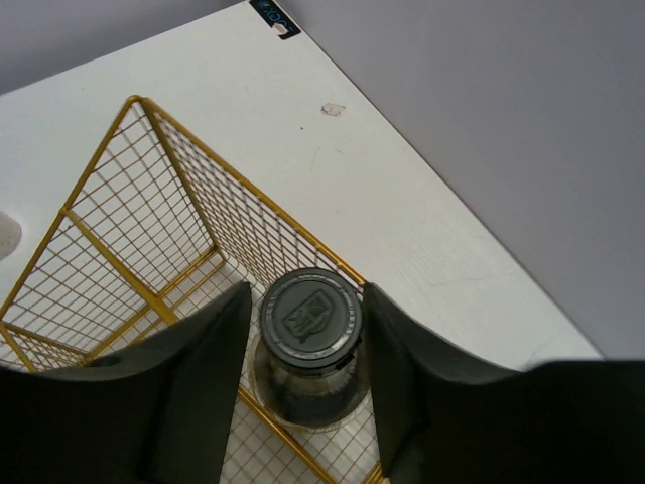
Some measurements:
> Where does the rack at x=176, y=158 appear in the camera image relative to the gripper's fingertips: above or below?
above
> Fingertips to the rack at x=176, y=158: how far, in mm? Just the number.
174
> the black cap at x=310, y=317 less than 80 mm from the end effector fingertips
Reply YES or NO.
YES
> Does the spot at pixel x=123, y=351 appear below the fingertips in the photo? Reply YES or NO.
YES
